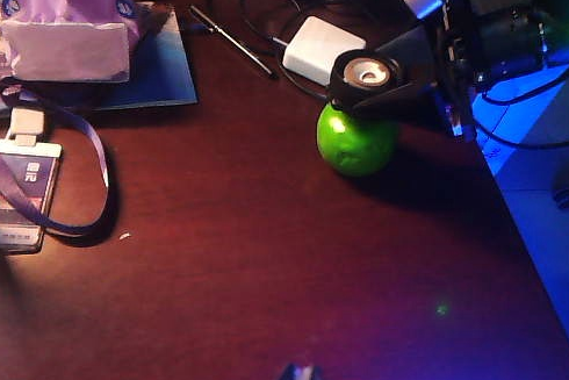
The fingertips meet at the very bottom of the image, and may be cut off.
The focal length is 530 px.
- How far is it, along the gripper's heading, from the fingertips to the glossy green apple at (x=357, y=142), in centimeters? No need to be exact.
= 37
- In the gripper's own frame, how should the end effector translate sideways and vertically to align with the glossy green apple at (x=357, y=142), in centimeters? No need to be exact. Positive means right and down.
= (1, 14)
